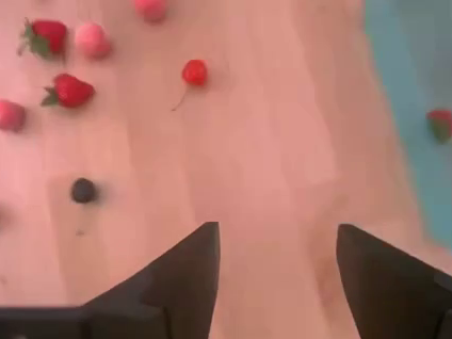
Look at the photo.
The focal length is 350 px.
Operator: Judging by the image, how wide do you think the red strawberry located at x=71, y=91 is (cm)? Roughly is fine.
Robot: 3
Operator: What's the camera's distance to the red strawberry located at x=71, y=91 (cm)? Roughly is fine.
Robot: 33
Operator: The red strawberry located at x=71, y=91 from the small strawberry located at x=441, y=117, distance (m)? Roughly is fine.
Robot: 0.35
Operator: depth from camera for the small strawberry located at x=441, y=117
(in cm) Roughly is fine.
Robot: 30
